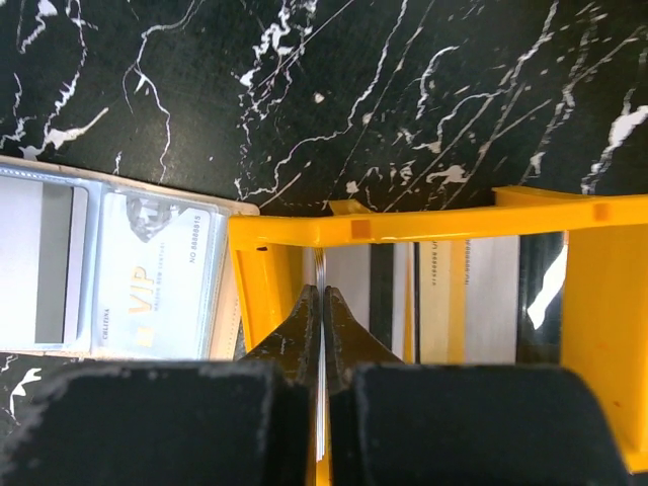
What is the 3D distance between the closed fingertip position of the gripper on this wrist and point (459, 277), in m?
0.087

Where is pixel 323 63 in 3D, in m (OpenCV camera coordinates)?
(-0.002, -0.093, 0.199)

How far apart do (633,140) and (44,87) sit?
0.310 m

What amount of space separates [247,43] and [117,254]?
125 mm

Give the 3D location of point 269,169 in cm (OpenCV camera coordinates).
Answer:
(-3.0, -4.1, 20.8)

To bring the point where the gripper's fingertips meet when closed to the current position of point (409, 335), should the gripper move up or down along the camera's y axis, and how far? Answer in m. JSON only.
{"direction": "down", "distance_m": 0.026}

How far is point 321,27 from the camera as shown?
0.640ft

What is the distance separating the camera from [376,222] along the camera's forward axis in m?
0.138

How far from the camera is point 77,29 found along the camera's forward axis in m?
0.188

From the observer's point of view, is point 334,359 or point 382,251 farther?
point 382,251

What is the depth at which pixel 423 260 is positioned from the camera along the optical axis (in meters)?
0.200

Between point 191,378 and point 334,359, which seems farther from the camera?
point 334,359

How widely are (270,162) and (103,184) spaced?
0.084 metres

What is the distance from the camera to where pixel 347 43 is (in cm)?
19.7

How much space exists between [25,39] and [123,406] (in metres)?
0.230

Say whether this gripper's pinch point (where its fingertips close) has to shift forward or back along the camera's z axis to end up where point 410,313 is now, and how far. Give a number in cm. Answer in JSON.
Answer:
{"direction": "forward", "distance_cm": 5.4}

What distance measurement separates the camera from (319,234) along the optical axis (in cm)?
13.6

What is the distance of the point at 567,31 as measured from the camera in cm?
20.3

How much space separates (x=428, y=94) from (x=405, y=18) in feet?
0.126

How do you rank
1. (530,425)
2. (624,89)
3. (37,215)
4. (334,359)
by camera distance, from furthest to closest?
(624,89)
(37,215)
(334,359)
(530,425)

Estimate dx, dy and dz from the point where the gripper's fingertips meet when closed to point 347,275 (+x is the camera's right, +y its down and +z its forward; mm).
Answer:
(11, -6, 43)

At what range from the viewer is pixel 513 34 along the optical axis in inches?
7.93

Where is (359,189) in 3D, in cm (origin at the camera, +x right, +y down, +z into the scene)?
(1.7, -3.1, 21.3)

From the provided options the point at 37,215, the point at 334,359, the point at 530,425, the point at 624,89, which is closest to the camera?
the point at 530,425

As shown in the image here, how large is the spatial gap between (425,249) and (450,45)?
0.345ft

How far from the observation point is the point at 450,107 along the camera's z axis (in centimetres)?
20.7
